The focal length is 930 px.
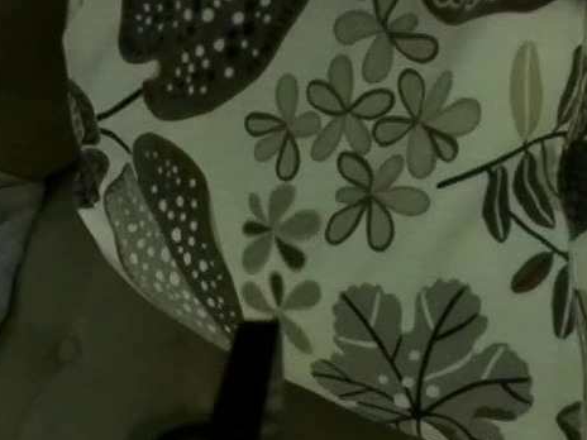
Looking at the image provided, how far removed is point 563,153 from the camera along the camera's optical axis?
47.3 centimetres

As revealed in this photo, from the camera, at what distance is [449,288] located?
0.463 metres

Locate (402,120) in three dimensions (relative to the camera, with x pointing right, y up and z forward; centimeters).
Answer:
(5.5, 5.0, 46.3)

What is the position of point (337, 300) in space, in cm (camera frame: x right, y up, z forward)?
(2.3, -4.2, 47.9)

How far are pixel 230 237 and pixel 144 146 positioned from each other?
84mm

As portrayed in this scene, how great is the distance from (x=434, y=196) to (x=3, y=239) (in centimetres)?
44.9

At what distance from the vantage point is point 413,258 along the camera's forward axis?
46.5 cm

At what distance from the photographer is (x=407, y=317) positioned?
46.8cm

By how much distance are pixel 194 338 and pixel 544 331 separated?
0.986 ft

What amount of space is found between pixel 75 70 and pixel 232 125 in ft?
0.469

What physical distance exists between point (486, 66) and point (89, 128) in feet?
0.859

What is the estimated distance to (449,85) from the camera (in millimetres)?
454

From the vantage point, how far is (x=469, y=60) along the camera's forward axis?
1.482 feet

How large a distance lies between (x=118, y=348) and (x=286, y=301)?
0.266m

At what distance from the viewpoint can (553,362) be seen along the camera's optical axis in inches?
18.42

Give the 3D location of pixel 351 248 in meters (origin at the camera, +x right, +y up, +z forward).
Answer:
(0.030, -0.015, 0.474)

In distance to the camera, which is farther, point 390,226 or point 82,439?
point 82,439

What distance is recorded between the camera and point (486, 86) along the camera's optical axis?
450mm

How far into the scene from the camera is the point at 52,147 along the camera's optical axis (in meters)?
0.771

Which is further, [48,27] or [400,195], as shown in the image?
[48,27]

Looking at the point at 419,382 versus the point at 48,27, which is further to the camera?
the point at 48,27
